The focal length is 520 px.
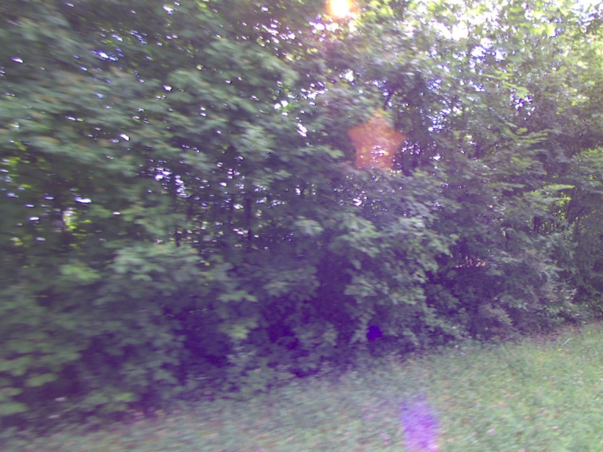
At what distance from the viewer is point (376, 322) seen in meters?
6.69

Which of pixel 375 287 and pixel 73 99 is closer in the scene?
pixel 73 99

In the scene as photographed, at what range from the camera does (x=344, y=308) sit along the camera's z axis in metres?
5.87

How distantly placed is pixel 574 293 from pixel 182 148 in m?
7.81

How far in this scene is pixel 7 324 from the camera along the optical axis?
11.3 ft

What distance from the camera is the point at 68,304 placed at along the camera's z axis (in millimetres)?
3661

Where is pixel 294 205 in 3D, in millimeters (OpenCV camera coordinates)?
(-45, -165, 4570)

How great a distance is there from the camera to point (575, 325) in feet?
25.5

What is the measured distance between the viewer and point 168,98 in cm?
381

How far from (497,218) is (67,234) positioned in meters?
5.32

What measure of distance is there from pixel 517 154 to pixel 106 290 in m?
5.87

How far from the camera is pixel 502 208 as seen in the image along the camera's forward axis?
6.45m

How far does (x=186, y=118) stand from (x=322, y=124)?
1.02 metres

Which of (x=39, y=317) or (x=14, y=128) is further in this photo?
(x=39, y=317)

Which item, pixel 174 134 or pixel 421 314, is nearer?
pixel 174 134

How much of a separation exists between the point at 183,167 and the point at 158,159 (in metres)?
0.18

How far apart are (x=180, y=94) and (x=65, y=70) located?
70cm

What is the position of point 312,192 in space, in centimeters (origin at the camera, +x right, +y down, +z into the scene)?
(14, -37, 600)

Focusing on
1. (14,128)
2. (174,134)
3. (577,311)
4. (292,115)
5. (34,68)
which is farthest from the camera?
(577,311)

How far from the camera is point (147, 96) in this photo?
401 centimetres

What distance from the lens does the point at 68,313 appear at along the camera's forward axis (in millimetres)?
3581

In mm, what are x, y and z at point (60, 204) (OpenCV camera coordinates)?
(-1733, -143, 4023)

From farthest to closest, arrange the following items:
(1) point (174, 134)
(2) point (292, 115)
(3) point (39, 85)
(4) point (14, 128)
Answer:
(2) point (292, 115), (1) point (174, 134), (3) point (39, 85), (4) point (14, 128)
